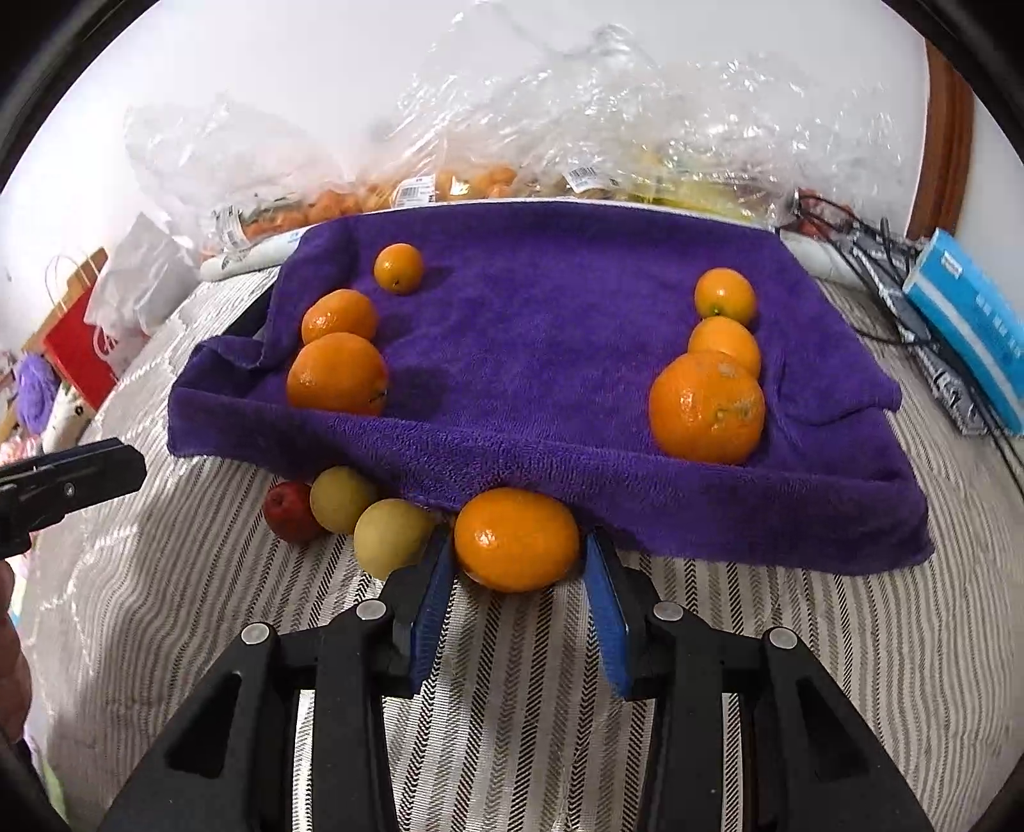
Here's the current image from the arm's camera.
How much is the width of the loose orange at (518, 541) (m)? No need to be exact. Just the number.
0.04
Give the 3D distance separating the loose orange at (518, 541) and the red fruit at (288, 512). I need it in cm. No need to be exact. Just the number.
9
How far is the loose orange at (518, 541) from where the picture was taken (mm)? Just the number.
103
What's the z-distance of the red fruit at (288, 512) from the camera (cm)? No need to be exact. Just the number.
12
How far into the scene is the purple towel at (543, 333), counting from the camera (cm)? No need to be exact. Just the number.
19
